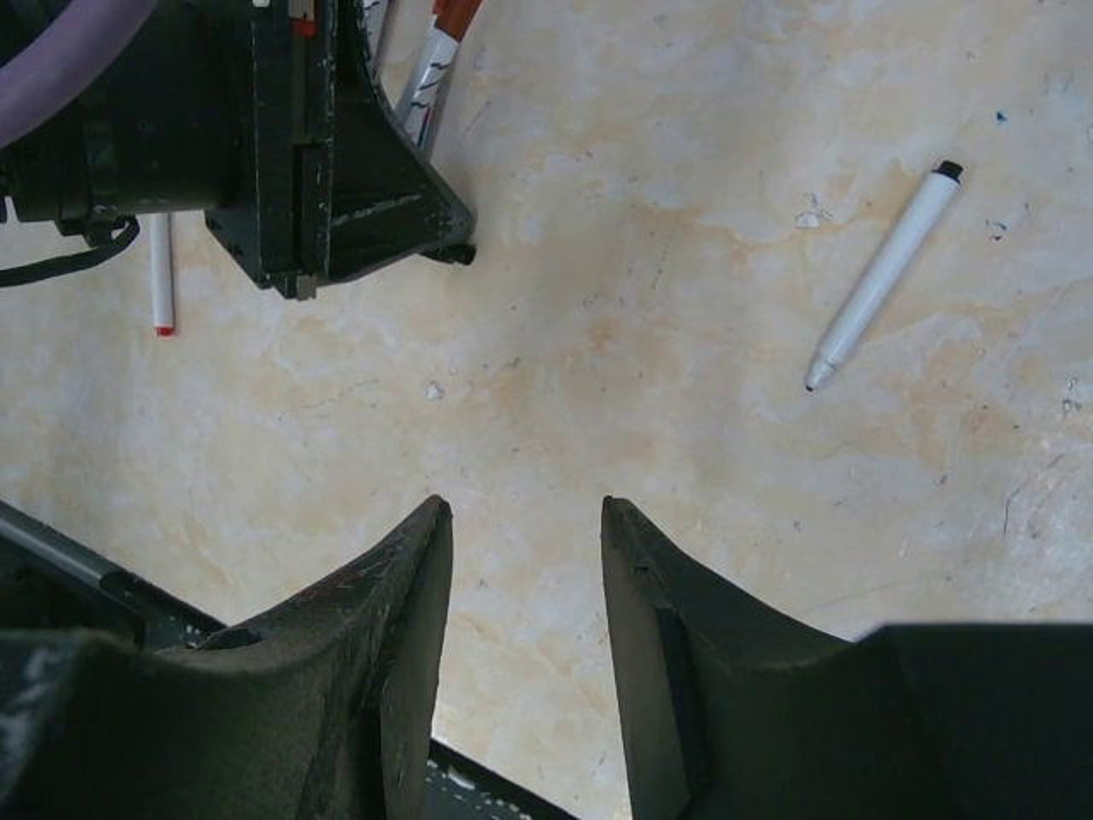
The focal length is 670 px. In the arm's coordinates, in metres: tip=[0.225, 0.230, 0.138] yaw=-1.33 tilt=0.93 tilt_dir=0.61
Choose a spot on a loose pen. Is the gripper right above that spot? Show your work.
Loose pen: at (880, 277)
Where the gripper would land: (669, 459)
Gap right in the image ≈ 0.074 m
Gap up in the image ≈ 0.065 m
Image right, in the arm's axes = (cos(yaw), sin(yaw)) = (cos(-1.33), sin(-1.33)) = (0.238, -0.971)
Image up, in the arm's axes = (-sin(yaw), cos(yaw)) = (0.971, 0.238)
Move = gap right * image right + gap up * image up = 0.074 * (0.238, -0.971) + 0.065 * (0.971, 0.238) = (0.081, -0.056) m
New position = tip + move = (0.225, 0.230) + (0.081, -0.056) = (0.306, 0.174) m
Length of the move = sqrt(0.081^2 + (-0.056)^2) = 0.098 m
Lined up (within 0.02 m)? 0.098 >= 0.02, so no
